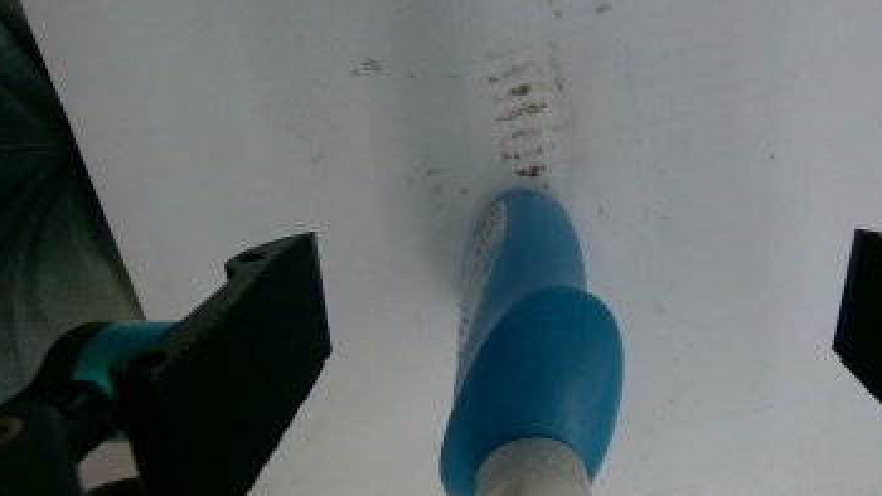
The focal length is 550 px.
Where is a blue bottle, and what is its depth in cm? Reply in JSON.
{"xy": [538, 383], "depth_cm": 15.8}
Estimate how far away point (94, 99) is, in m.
0.285
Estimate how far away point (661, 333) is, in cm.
34.8
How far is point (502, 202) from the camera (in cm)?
30.2
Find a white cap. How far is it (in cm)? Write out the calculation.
Position in the image: (535, 489)
Endpoints: (477, 479), (585, 479)
Apparent span = 585 − 477 = 108 px
Physical span ≈ 2.9 cm
Depth = focal length × physical span / apparent span = 550 × 2.9 / 108 = 14.8 cm
